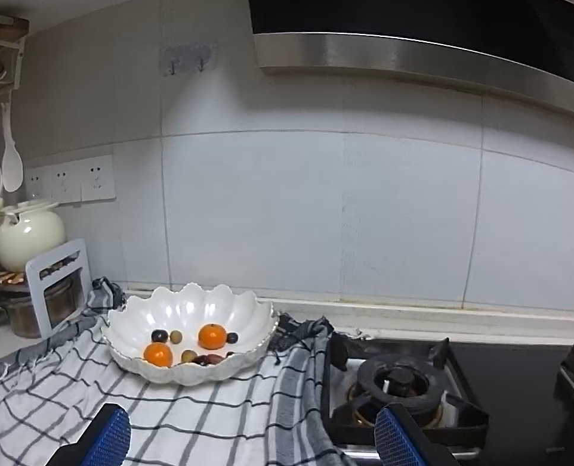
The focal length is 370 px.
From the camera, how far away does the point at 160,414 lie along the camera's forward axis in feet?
1.365

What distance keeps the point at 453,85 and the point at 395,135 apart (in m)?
0.148

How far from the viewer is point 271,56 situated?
51.6 centimetres

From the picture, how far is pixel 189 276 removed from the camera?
71.5cm

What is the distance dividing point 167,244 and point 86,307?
21.5cm

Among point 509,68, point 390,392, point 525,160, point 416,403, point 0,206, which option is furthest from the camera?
point 525,160

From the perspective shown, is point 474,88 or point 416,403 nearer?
point 416,403

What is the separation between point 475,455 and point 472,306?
0.381 meters

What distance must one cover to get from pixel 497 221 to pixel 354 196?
0.287 metres

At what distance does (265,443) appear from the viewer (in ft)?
1.216

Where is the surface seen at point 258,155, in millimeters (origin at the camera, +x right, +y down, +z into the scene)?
(-48, -141, 649)

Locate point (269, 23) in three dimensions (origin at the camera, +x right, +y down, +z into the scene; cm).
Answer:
(-1.7, -31.1, 47.7)

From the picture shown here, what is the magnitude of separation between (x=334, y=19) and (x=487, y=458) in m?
0.608

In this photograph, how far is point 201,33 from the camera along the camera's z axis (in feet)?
1.984

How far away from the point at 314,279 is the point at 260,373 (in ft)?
0.768

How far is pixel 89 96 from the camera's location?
2.119 ft

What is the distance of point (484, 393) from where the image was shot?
1.517 ft

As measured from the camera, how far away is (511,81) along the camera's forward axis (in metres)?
0.474

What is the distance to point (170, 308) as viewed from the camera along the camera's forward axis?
649 millimetres

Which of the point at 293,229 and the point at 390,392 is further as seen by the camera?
the point at 293,229

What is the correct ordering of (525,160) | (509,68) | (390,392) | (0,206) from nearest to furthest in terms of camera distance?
1. (390,392)
2. (509,68)
3. (0,206)
4. (525,160)

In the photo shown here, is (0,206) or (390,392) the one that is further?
(0,206)

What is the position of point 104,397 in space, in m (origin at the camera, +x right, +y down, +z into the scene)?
(-0.259, 0.227, 0.436)
